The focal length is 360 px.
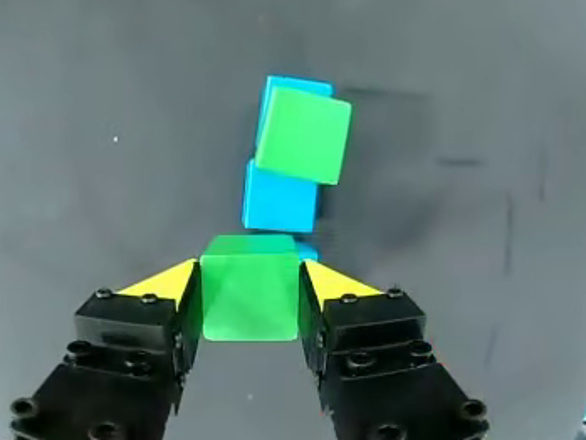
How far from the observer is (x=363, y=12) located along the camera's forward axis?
0.576ft

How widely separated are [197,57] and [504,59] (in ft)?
0.653

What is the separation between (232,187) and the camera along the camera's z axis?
0.176m

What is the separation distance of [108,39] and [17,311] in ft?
0.576

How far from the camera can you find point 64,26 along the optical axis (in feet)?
0.499

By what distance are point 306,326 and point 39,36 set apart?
211 millimetres

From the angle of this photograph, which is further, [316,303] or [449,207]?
[449,207]

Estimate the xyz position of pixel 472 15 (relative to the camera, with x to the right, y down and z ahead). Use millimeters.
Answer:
(124, -126, 185)

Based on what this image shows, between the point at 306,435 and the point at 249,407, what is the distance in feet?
0.145

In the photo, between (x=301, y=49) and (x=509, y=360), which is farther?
(x=509, y=360)

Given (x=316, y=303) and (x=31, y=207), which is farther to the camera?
(x=31, y=207)

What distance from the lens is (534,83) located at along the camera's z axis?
197 millimetres

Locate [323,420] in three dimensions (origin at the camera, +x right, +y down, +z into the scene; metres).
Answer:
(0.021, 0.128, 0.198)

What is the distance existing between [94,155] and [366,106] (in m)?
0.148

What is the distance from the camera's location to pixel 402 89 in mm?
183

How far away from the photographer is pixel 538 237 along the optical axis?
207 millimetres

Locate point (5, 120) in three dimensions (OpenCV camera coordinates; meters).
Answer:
(-0.169, -0.049, 0.153)

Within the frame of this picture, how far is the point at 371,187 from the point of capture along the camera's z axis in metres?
0.186

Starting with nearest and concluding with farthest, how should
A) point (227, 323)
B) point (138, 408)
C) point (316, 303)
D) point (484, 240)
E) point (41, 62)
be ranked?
point (138, 408)
point (316, 303)
point (227, 323)
point (41, 62)
point (484, 240)

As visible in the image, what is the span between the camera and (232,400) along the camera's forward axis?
0.188 meters

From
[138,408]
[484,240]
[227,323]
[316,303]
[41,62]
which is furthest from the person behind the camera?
[484,240]

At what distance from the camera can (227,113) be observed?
171 millimetres

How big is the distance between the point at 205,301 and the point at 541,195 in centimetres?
22.5
